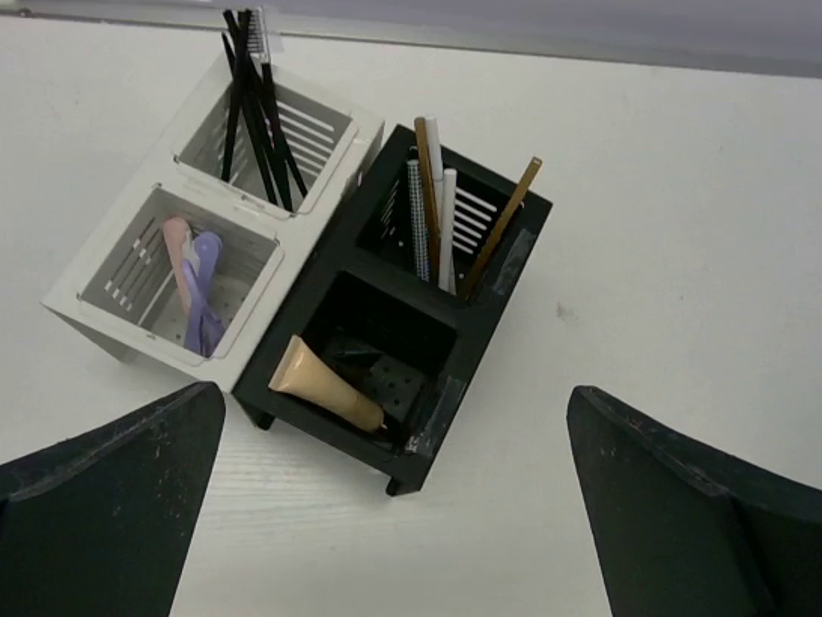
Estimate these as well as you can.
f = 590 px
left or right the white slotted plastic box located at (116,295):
Left.
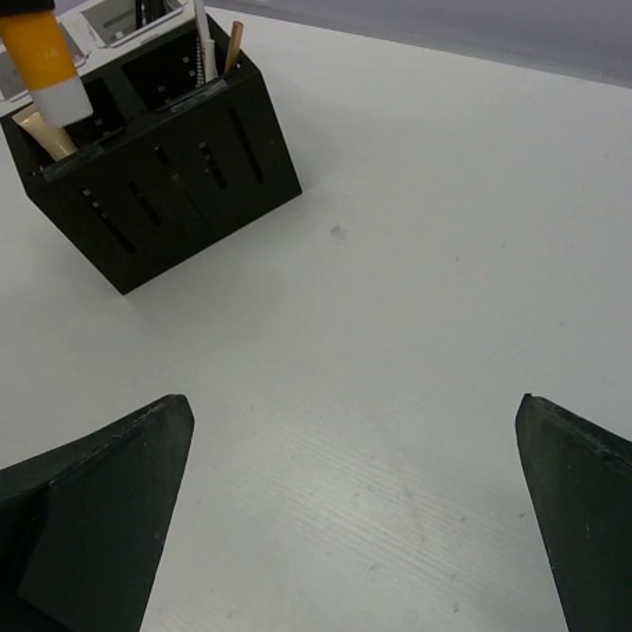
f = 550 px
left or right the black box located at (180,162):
Left.
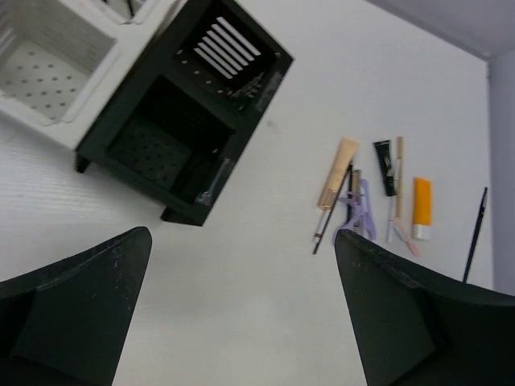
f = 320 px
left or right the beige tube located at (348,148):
Right.
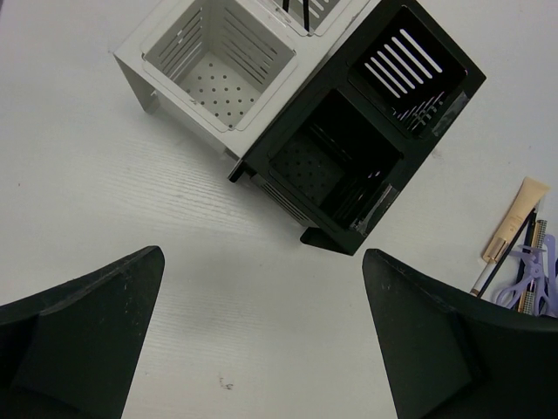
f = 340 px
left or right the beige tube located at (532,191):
Right.
